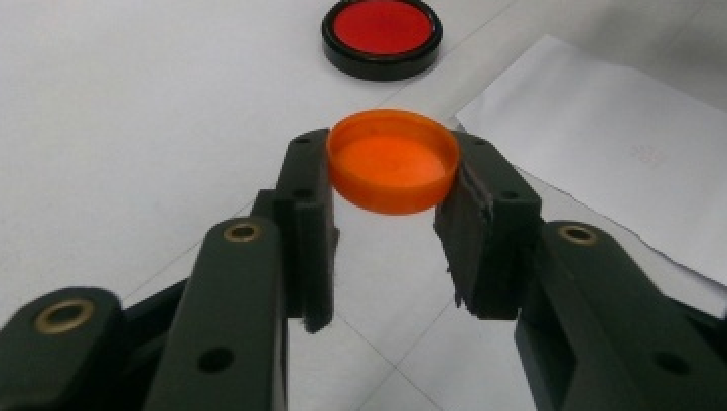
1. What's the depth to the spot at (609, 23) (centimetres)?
Its depth is about 27.7cm.
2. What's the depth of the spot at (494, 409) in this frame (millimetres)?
146mm or so.
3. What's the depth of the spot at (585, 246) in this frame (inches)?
Approximately 2.6in.
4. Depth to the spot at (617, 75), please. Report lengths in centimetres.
That's 24.8cm.
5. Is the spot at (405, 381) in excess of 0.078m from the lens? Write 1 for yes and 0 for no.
1
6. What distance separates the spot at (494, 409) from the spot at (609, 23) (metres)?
Close to 0.251m.
